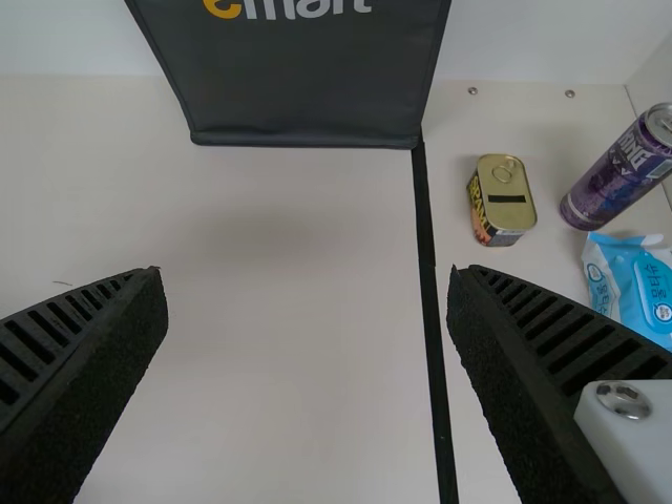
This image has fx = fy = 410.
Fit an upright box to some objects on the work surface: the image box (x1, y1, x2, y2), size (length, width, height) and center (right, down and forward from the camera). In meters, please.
1. gold rectangular tin can: [467, 154, 538, 247], [0.102, 0.063, 0.047], [0.185, -0.055, 0.479] m

